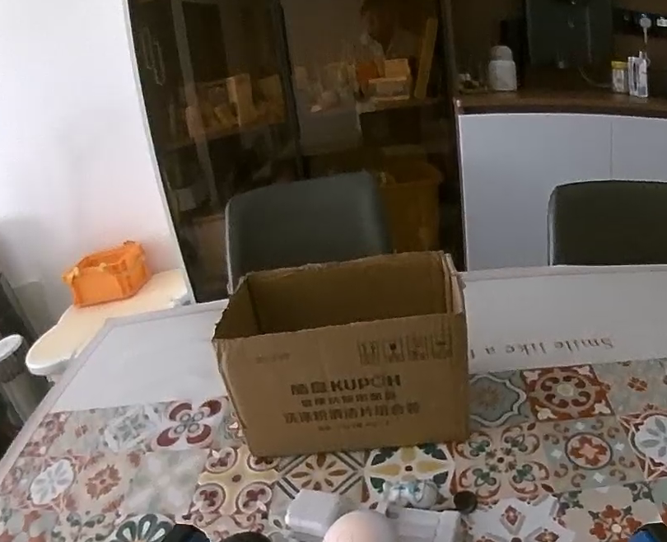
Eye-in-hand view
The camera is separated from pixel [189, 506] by 466 millimetres.
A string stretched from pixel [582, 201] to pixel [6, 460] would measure 1018 millimetres.
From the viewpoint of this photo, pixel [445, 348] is 431 millimetres away.
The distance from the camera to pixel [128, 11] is 1234 millimetres.
